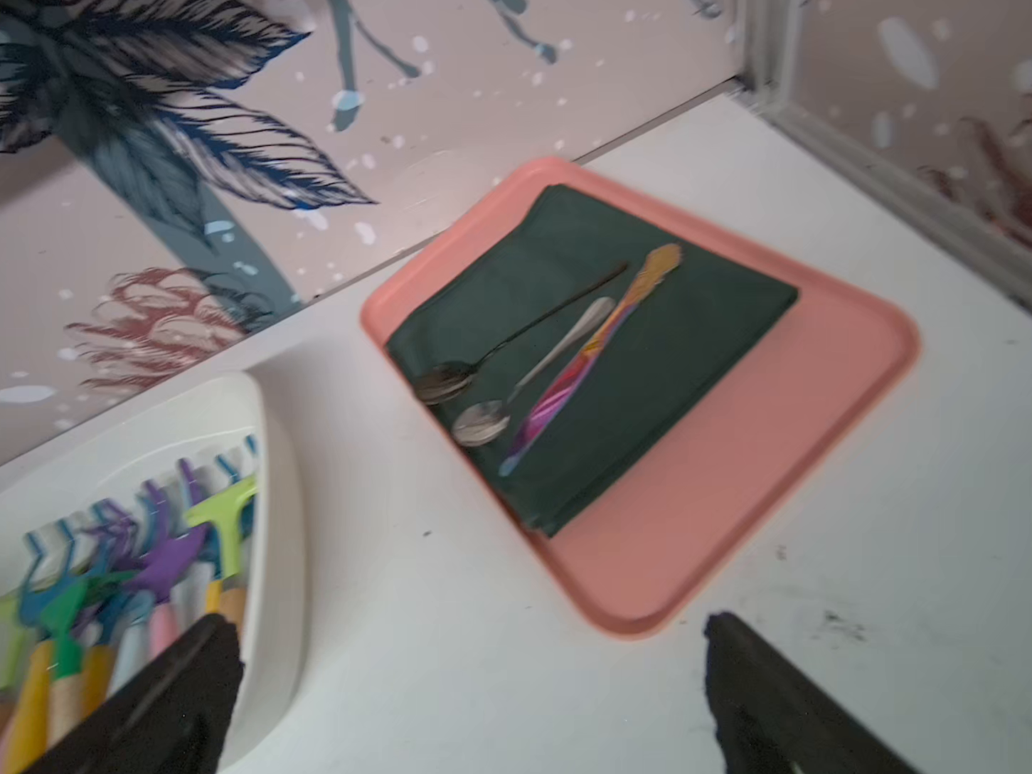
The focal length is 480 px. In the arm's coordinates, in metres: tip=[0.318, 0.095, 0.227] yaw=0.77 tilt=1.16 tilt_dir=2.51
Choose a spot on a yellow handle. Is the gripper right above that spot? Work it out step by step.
Yellow handle: at (23, 745)
Where the gripper would land: (608, 717)
Error right in the picture ≈ -0.395 m
Error up in the picture ≈ -0.014 m
Picture right, in the arm's axes = (cos(yaw), sin(yaw)) = (cos(0.77), sin(0.77)) = (0.718, 0.696)
Picture up, in the arm's axes = (-sin(yaw), cos(yaw)) = (-0.696, 0.718)
Move = error right × picture right + error up × picture up = -0.395 × (0.718, 0.696) + (-0.014) × (-0.696, 0.718) = (-0.274, -0.285) m
Target = tip + move = (0.318, 0.095) + (-0.274, -0.285) = (0.044, -0.190) m
Distance to move = √((-0.274)² + (-0.285)²) = 0.395 m
Lined up (within 0.02 m)? 0.395 ≥ 0.02, so no
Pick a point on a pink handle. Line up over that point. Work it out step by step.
Pink handle: at (165, 621)
Where the gripper would land: (608, 717)
Error right in the picture ≈ -0.317 m
Error up in the picture ≈ 0.058 m
Picture right, in the arm's axes = (cos(yaw), sin(yaw)) = (cos(0.77), sin(0.77)) = (0.718, 0.696)
Picture up, in the arm's axes = (-sin(yaw), cos(yaw)) = (-0.696, 0.718)
Move = error right × picture right + error up × picture up = -0.317 × (0.718, 0.696) + 0.058 × (-0.696, 0.718) = (-0.268, -0.179) m
Target = tip + move = (0.318, 0.095) + (-0.268, -0.179) = (0.050, -0.084) m
Distance to move = √((-0.268)² + (-0.179)²) = 0.322 m
Lined up to begin with (within 0.02 m)? 0.322 ≥ 0.02, so no
